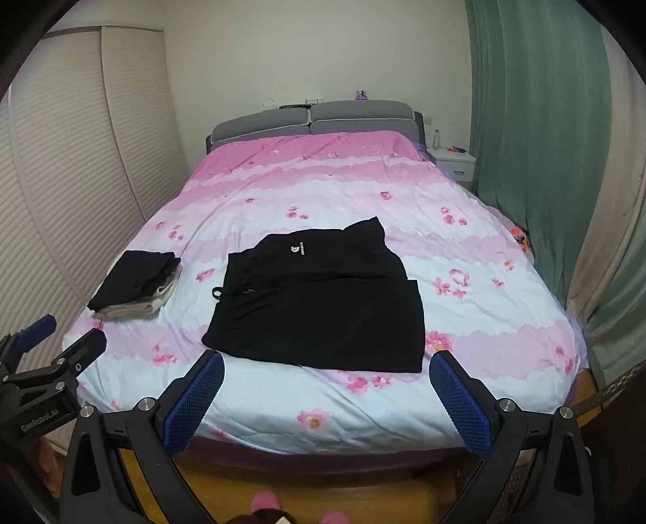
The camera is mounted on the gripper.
From where the picture was taken, pixel (491, 145) is about 149.3 cm away.
The direct distance between pixel (454, 120) and pixel (327, 190) works out to 189.2 cm.
Of pixel (454, 120) and pixel (374, 293), the camera is closer to pixel (374, 293).
